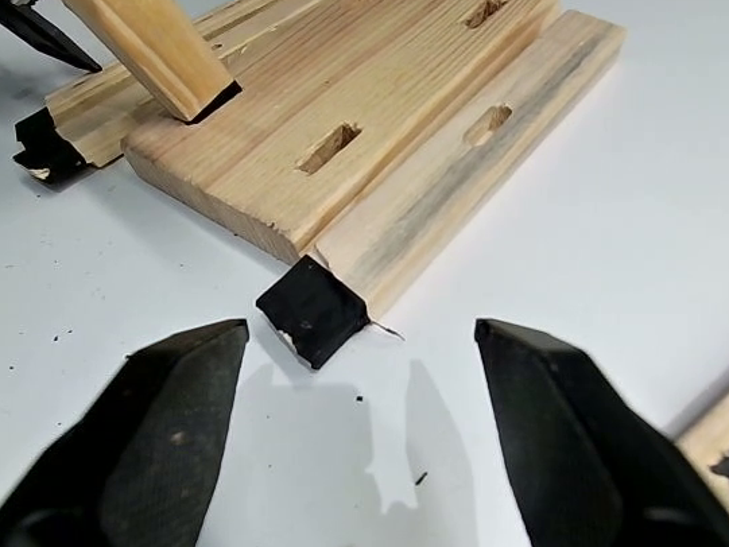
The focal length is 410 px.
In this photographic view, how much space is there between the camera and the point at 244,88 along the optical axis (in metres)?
0.22

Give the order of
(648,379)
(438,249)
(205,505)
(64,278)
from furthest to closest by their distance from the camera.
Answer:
(64,278), (438,249), (648,379), (205,505)

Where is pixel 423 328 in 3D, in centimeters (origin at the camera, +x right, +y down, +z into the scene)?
(2.1, 2.0, 14.6)

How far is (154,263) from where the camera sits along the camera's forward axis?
19.2 cm

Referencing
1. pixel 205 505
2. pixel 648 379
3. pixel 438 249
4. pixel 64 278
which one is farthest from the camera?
pixel 64 278

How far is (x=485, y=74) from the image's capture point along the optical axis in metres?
0.20

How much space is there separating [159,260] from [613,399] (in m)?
0.19

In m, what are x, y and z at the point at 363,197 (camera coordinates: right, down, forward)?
(0.000, -0.030, 0.167)

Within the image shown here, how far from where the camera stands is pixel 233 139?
0.20 m

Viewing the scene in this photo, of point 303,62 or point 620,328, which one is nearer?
point 620,328

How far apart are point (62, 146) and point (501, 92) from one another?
23.0 centimetres

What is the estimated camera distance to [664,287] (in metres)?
0.14

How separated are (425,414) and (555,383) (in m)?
0.07

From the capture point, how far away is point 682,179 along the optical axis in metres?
0.16

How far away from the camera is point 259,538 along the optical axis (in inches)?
4.53

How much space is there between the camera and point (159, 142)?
0.687 ft

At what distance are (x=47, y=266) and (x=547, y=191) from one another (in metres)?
0.23

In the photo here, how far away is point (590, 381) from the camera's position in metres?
0.06

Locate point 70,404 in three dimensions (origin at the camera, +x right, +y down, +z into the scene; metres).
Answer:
(-0.111, 0.050, 0.155)

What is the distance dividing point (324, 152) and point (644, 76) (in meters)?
0.16

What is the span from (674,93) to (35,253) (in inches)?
12.51

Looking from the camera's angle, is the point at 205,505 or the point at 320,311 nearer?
the point at 205,505

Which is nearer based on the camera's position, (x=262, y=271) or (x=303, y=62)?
(x=262, y=271)
